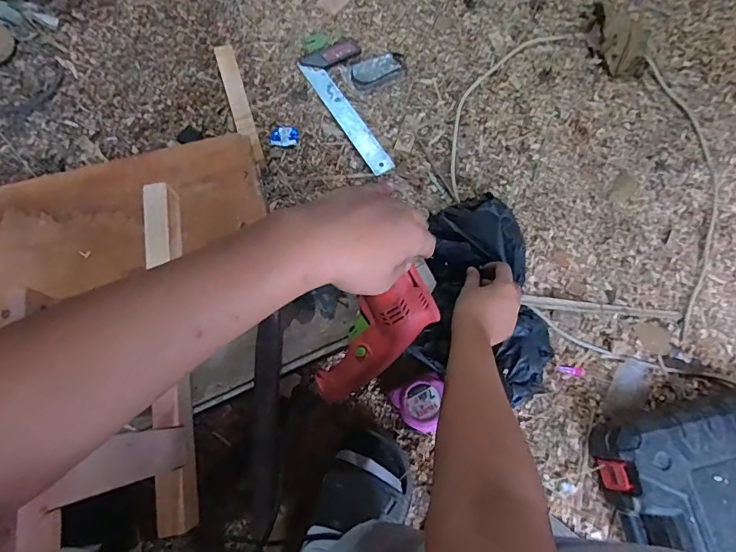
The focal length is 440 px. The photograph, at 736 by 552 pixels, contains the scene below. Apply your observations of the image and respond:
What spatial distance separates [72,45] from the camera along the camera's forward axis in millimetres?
873

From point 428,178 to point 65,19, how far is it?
0.801m

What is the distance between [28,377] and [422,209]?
63.8cm

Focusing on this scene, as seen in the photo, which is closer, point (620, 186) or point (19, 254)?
point (19, 254)

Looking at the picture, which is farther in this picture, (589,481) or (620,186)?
(620,186)

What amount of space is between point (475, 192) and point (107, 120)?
695mm

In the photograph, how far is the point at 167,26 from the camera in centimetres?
89.9

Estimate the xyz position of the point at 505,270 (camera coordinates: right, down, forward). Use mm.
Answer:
(196, -8, 635)

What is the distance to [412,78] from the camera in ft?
2.912

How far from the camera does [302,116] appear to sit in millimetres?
840

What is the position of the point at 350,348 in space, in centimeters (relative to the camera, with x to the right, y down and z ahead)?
(-2.2, 8.8, 53.5)

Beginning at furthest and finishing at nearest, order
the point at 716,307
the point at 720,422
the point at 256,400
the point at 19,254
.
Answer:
the point at 716,307, the point at 19,254, the point at 720,422, the point at 256,400

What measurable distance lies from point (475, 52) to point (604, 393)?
2.236 feet

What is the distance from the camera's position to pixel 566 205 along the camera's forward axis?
76.8 cm

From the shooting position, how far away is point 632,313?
705mm

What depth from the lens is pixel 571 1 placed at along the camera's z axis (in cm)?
92.3

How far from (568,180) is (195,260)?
2.318 feet

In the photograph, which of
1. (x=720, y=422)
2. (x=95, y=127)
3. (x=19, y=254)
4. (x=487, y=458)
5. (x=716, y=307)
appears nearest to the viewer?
(x=487, y=458)

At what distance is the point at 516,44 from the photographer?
0.880 metres

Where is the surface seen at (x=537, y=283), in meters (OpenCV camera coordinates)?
(0.272, 0.012, 0.714)

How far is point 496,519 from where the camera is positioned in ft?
0.984

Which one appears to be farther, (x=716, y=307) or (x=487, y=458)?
(x=716, y=307)

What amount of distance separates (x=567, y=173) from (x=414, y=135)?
0.283m
